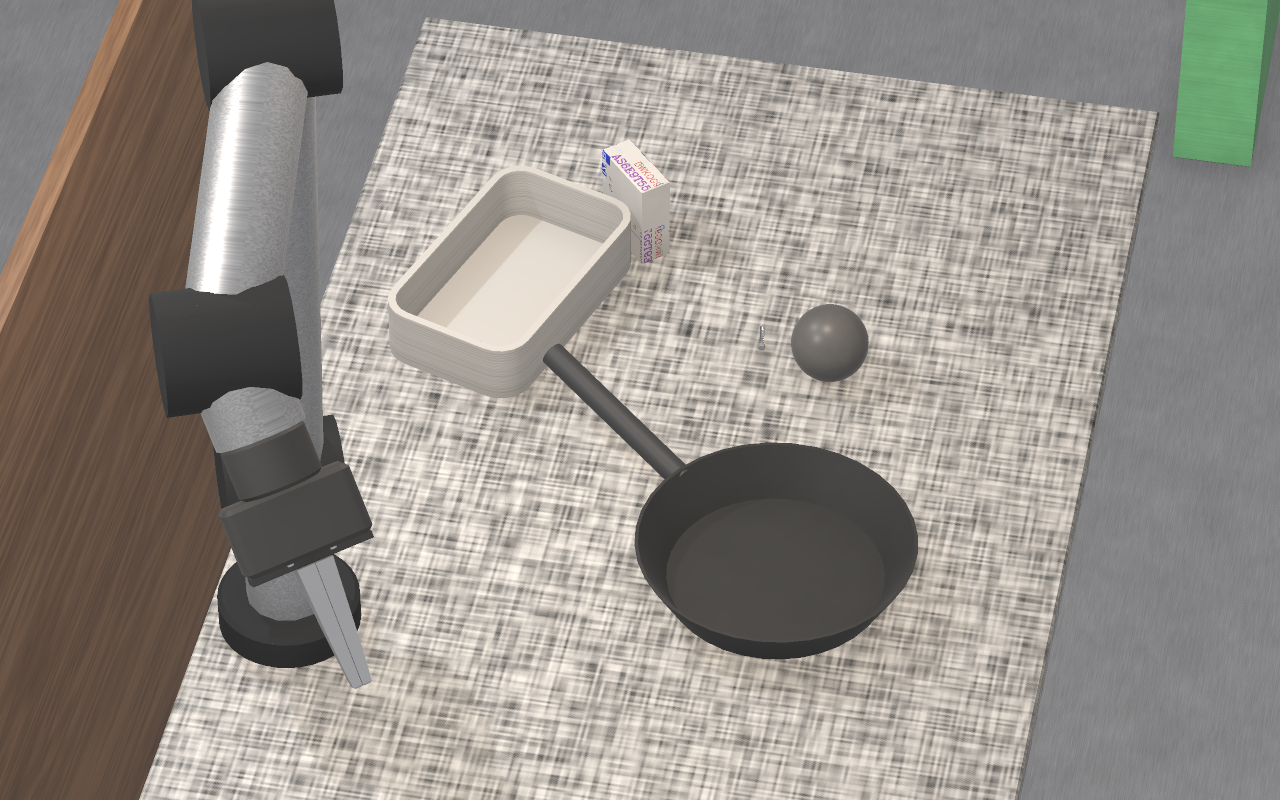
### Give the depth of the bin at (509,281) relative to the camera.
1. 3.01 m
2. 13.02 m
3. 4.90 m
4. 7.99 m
3.

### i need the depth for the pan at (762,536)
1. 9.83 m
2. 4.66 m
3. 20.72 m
2.

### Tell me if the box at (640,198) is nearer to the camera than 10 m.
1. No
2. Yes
2.

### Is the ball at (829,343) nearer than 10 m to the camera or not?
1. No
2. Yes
2.

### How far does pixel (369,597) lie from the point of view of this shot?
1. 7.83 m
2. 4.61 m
2.

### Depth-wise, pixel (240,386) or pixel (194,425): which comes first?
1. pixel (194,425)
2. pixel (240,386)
2.

